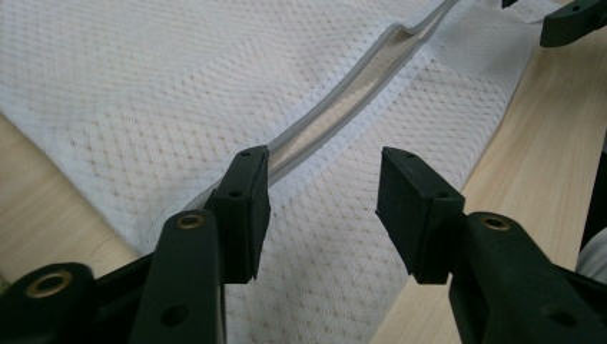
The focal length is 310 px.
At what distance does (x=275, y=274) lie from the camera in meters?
0.132

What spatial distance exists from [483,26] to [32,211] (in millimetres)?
326

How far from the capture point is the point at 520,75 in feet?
0.765

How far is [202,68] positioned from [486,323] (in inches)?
7.32

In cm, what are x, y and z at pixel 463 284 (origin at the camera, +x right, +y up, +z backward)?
(3.8, -2.7, -7.4)

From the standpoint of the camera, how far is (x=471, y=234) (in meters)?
0.070

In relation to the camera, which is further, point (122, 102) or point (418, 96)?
point (418, 96)

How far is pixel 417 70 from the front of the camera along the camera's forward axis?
0.655 feet

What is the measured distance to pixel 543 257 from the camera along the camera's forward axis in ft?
0.204

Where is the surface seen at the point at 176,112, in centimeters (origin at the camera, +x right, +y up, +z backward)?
(-6.8, 3.2, -16.6)

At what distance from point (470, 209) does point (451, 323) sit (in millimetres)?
61

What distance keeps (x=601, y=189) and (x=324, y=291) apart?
29.0cm

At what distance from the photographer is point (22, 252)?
0.409 feet

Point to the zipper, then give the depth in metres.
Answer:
[344, 108], 0.191 metres

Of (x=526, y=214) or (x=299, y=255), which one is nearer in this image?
(x=299, y=255)

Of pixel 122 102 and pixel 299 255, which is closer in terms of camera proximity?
pixel 299 255

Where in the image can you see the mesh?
(143,92)

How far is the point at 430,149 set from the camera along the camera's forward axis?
0.181 m

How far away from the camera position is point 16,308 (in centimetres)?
5.1
